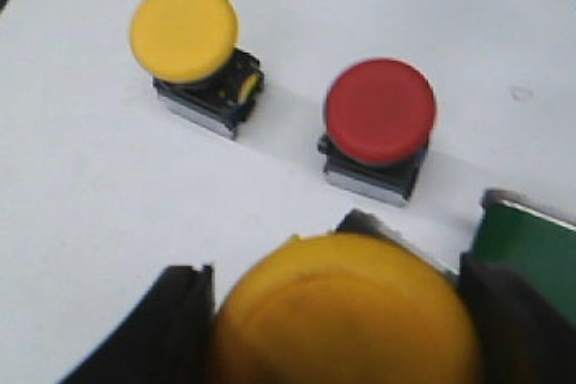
Turn the image a quarter turn anticlockwise: which of the yellow button near (184, 27) or the red button near (381, 105) is then nearer the left-hand edge?
1: the yellow button
2: the red button
1
Looking at this photo's reflection in a mirror, which side of the picture is the red button near (381, 105) on, left or right?
1: left
2: right
1
If this photo were printed on thin paper and viewed through the back against a light, would the red button near (381, 105) appear to the right or left of the yellow button near (184, 27)?
1: right
2: left
2
